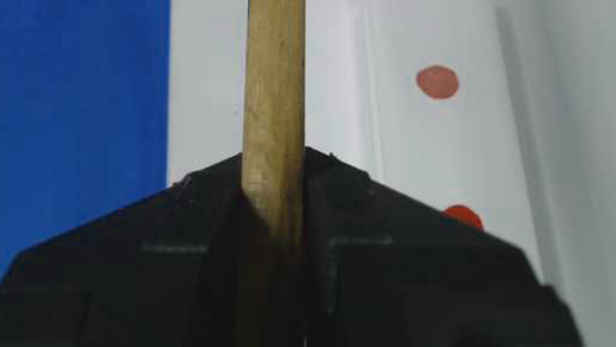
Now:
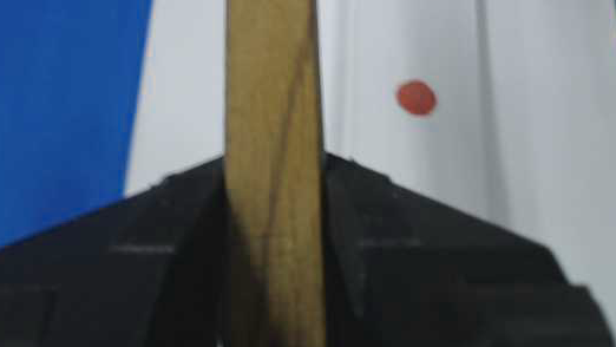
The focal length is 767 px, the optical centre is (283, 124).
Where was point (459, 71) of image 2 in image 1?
[504, 182]
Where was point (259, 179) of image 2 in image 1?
moved
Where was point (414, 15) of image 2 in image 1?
[446, 126]
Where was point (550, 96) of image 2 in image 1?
[613, 182]
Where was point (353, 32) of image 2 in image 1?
[381, 158]
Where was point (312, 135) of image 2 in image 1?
moved
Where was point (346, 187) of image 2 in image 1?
on the gripper
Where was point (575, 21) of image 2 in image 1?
out of view
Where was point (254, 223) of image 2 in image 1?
moved
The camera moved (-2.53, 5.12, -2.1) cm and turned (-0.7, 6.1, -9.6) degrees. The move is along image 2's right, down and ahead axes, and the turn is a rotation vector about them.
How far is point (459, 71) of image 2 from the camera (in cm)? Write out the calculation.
Match in image 1: (504, 182)
Lens distortion: small
With the camera's turn undone = (504, 182) rotated by (0.7, -6.1, 9.6) degrees = (407, 200)
Shift in y = 200 - 71 = 129 px
Pixels from centre = 200 - 124 = 76 px
Depth = (focal length × move down - pixels from centre × move ahead) / shift = (767 × 5.12 - 76 × (-2.1)) / 129 = (3927.04 - (-159.6)) / 129 = 4086.64 / 129 = 31.7 cm
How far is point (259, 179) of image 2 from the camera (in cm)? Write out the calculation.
Match in image 1: it moved, so can't triangulate
Estimated depth ≈ 13.0 cm
